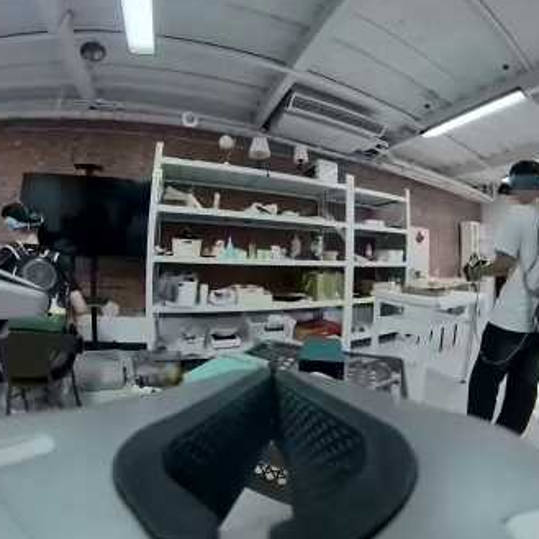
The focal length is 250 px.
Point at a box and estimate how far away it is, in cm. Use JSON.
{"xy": [320, 357], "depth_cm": 78.2}
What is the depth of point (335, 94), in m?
2.439
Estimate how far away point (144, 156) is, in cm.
244.4
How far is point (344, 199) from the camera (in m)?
3.214
